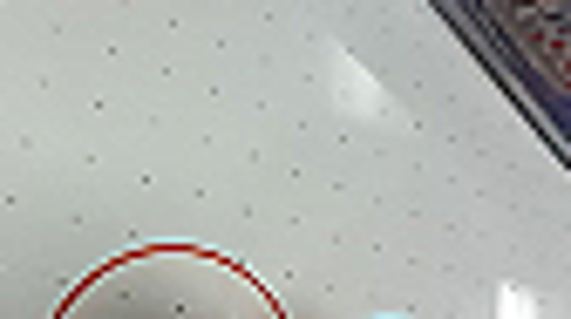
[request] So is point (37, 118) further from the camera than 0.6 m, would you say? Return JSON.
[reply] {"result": false}
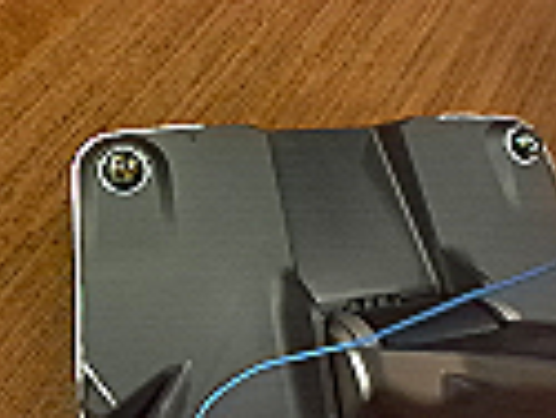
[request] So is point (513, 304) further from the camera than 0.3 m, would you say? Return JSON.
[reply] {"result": true}
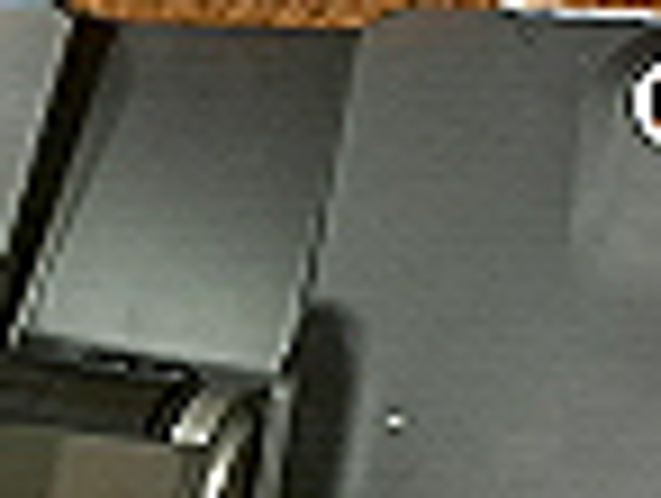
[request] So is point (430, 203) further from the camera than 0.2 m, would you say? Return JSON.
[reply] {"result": true}
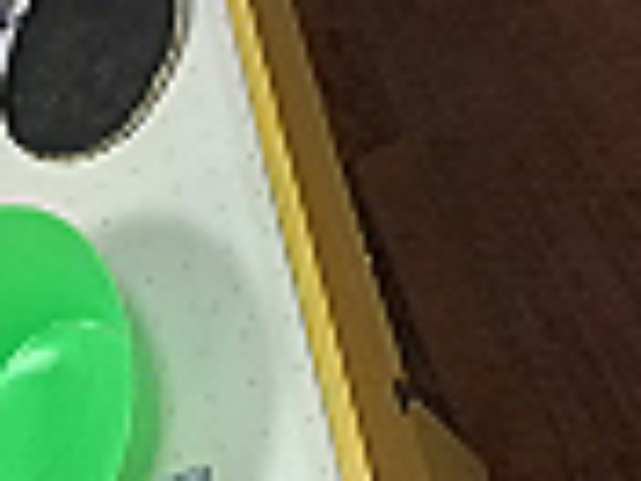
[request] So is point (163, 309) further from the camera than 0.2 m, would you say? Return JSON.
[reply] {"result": true}
